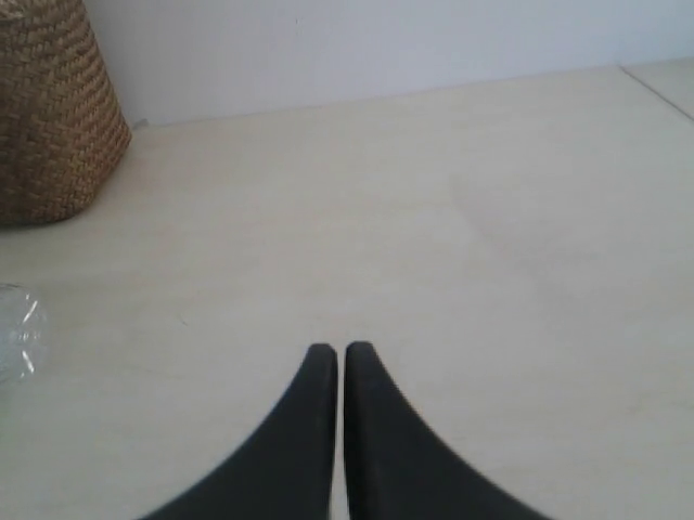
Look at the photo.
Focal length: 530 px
Prompt: Could you work out the distance between the point at [688, 399] and the basket at [49, 119]?
(A) 1061 millimeters (B) 487 millimeters
Response: B

Prompt: What depth does the camera see the basket at [49, 119] at?
(A) 445 millimeters (B) 94 millimeters (C) 204 millimeters (D) 43 millimeters
Response: A

Prompt: Give the depth of the point at [99, 169] relative to the camera.
(A) 504 millimeters (B) 278 millimeters (C) 153 millimeters
Response: A

Prompt: Which of the two, the point at [164, 410] or the point at [62, 350], is further from the camera?
(A) the point at [164, 410] (B) the point at [62, 350]
Response: B

